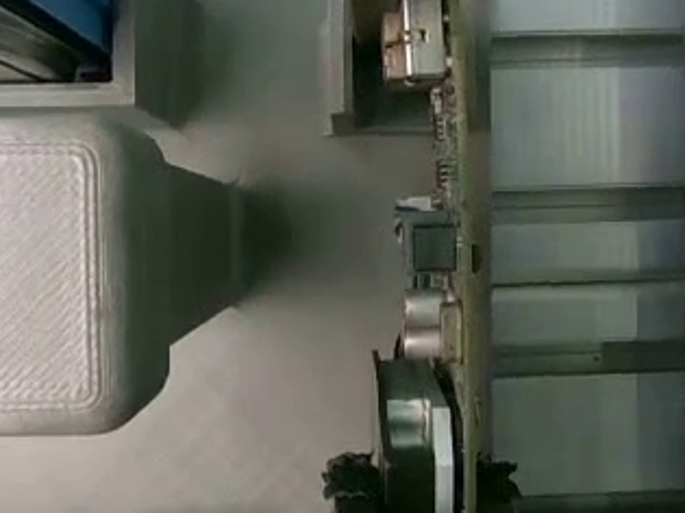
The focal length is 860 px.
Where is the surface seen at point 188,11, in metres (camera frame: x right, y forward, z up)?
(-0.038, 0.211, 0.060)

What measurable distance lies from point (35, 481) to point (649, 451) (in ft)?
0.508

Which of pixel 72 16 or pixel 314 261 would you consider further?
pixel 314 261

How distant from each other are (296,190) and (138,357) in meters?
0.137

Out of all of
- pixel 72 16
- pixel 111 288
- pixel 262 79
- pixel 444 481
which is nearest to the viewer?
pixel 111 288

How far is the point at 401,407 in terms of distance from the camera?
140 millimetres

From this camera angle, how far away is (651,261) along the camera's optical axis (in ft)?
0.707

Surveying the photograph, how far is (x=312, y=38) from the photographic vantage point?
0.212 meters

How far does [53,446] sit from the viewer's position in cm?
21.5

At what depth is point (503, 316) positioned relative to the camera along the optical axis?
0.719 feet

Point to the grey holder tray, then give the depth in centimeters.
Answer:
[259,422], 21.5 centimeters

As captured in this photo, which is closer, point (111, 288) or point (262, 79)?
point (111, 288)

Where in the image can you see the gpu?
(453, 274)

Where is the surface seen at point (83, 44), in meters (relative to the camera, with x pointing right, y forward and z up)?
(-0.049, 0.164, 0.040)

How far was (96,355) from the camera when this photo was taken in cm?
7.5

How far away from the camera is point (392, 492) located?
134mm

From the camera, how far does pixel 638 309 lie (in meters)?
0.216

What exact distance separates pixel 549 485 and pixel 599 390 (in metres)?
0.028

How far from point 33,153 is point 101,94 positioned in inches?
4.15
